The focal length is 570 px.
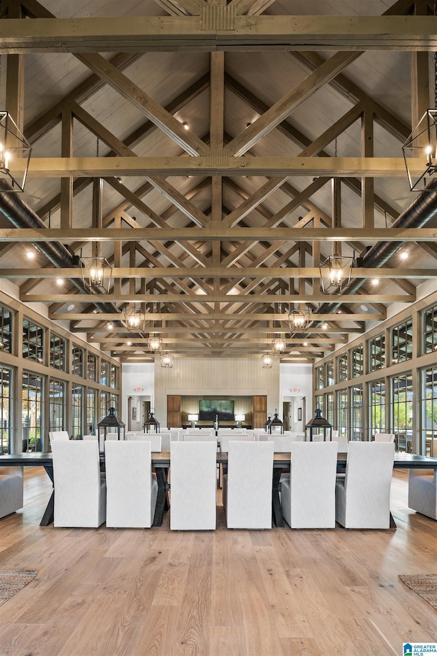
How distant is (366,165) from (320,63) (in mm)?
2714

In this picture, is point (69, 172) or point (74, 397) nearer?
point (69, 172)

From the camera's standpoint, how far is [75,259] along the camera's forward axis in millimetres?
9453

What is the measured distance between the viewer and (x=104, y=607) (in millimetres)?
3498

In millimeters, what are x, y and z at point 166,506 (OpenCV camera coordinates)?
(-610, 2114, 6785)

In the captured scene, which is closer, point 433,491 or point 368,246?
point 433,491

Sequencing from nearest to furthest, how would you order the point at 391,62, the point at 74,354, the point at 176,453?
the point at 176,453
the point at 391,62
the point at 74,354

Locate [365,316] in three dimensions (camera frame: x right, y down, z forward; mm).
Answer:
(3581, -274, 13945)

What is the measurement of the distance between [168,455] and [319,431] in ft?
45.4

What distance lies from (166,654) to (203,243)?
15164 millimetres

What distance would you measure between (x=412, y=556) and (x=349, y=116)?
5667mm

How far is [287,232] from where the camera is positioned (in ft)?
24.0

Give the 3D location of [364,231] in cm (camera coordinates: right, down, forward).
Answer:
(183, -121, 719)

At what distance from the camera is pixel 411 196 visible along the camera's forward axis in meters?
8.91

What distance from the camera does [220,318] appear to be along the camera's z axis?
13594 mm

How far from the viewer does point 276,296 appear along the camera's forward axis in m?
11.7

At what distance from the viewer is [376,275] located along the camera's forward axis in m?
9.16

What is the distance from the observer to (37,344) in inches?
547

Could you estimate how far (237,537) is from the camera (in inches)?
213

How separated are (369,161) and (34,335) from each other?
32.6ft

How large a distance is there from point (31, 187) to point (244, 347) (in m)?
11.7

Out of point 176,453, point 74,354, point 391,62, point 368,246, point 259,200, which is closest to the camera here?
point 176,453

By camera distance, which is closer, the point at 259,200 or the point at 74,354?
the point at 259,200
